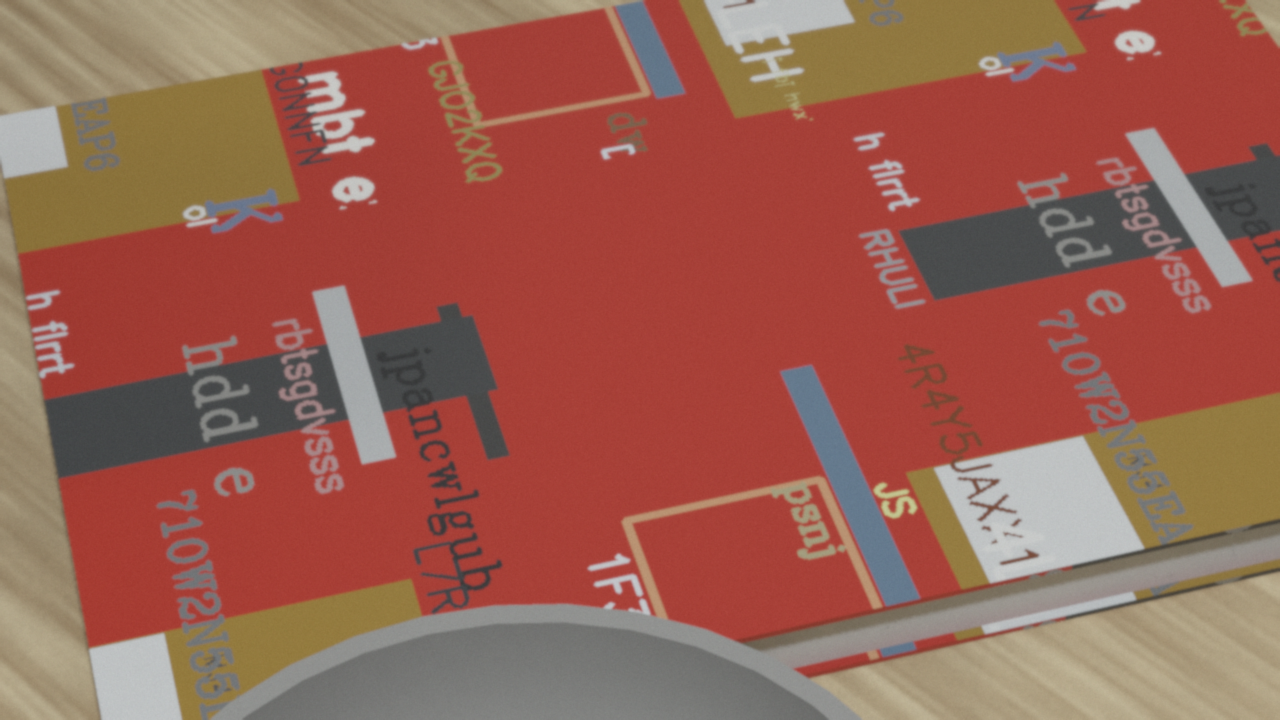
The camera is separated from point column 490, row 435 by 0.407 metres.
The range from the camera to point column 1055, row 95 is 0.461 metres.
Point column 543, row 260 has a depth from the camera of 0.434 metres.
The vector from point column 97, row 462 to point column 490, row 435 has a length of 0.055 metres.
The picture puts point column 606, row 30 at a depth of 0.475 metres.
